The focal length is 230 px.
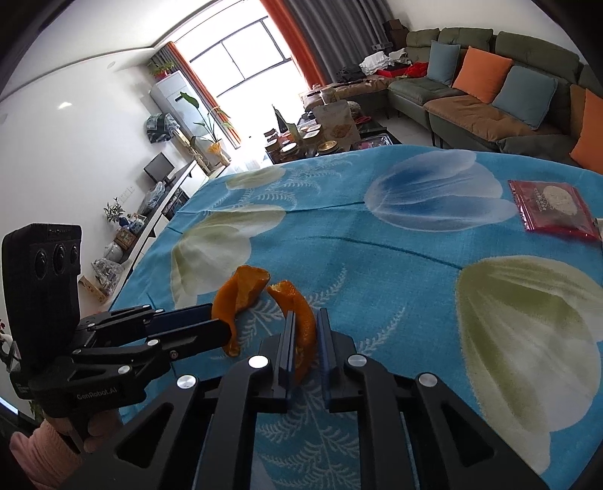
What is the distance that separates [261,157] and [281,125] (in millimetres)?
1375

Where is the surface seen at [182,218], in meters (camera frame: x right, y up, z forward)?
(-0.200, 0.071, 0.343)

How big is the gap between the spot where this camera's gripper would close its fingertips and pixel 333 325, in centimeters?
1.7

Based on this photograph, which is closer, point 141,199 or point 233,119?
point 141,199

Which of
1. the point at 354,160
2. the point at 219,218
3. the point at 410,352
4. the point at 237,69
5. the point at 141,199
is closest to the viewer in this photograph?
the point at 410,352

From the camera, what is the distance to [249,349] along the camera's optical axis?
0.145m

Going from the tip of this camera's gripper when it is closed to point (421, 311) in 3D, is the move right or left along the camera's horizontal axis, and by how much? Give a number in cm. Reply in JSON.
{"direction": "right", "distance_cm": 6.3}

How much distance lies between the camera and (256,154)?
2.753 meters

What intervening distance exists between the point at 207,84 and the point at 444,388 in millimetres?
4208

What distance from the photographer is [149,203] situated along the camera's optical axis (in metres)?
1.929

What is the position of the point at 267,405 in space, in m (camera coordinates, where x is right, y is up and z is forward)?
(-0.012, -0.048, 0.066)

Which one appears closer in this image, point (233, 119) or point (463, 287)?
point (463, 287)

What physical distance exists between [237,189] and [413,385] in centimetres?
31.3

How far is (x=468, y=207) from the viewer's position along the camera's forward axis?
135 millimetres

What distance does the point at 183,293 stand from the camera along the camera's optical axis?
0.712ft

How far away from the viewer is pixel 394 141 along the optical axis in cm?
79.5

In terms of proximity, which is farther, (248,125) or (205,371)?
(248,125)

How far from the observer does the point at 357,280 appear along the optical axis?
0.144 m

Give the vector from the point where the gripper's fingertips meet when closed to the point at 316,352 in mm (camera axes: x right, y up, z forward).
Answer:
(6, -13, -11)

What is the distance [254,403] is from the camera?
64 mm

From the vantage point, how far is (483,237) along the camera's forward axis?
0.383 ft

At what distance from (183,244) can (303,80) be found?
11.558 feet

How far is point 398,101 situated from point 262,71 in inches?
101.34

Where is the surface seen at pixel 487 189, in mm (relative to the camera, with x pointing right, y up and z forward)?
(147, 57, 135)

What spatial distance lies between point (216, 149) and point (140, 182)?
1.210 metres

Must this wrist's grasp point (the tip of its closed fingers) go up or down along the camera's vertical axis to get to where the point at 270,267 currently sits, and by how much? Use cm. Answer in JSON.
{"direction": "up", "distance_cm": 3.2}

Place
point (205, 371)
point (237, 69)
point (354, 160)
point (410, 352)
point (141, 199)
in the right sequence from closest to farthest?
point (410, 352)
point (205, 371)
point (354, 160)
point (141, 199)
point (237, 69)
